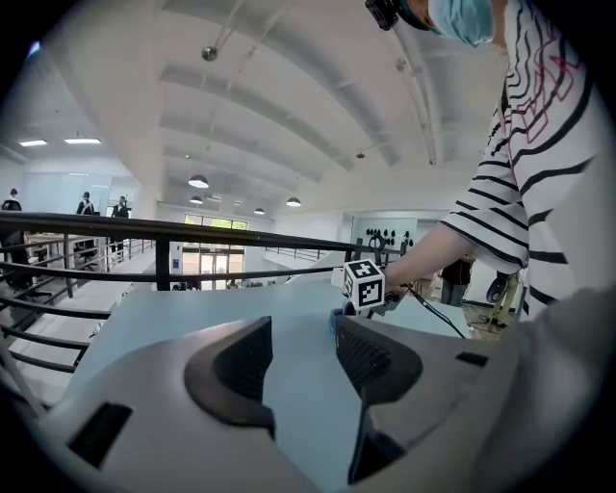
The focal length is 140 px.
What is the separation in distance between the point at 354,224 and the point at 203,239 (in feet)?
18.85

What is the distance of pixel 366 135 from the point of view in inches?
120.17

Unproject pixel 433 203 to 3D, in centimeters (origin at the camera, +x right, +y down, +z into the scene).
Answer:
(348.5, -120.0, 321.4)

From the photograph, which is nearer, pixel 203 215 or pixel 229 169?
pixel 229 169

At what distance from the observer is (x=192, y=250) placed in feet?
18.41

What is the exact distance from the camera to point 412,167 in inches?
141.03

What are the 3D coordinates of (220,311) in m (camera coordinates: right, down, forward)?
(-0.274, 0.204, 0.396)

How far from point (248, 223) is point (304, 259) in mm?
3445

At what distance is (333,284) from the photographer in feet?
2.79

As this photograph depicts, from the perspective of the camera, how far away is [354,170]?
4.80 m

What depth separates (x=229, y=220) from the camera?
6.40 m

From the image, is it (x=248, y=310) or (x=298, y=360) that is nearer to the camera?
(x=298, y=360)

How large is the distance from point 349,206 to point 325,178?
5.433 ft

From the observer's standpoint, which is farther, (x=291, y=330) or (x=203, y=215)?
(x=203, y=215)

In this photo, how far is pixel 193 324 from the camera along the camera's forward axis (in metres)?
0.29

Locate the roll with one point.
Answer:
[335,319]

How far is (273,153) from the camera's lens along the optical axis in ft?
14.28

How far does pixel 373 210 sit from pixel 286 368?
16.151 feet
